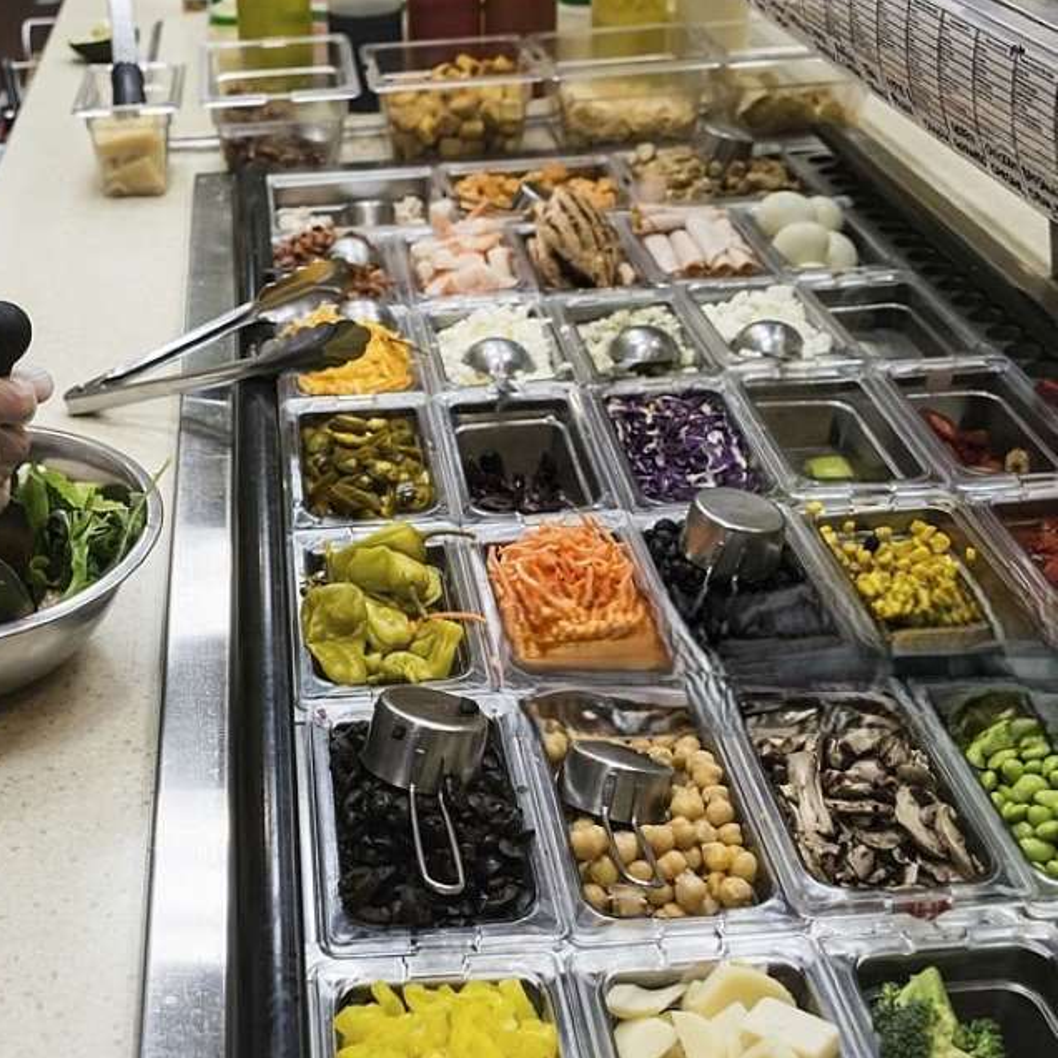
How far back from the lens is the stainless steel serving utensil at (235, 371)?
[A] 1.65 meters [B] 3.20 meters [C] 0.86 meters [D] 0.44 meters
A
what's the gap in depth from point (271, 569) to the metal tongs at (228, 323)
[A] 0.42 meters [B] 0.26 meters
B
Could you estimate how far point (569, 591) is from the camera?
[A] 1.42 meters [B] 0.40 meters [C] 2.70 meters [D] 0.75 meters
A
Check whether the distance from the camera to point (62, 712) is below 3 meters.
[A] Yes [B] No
A
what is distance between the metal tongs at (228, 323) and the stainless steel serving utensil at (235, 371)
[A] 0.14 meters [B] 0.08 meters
B
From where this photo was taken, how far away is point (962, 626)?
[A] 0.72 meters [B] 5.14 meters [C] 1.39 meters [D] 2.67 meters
C
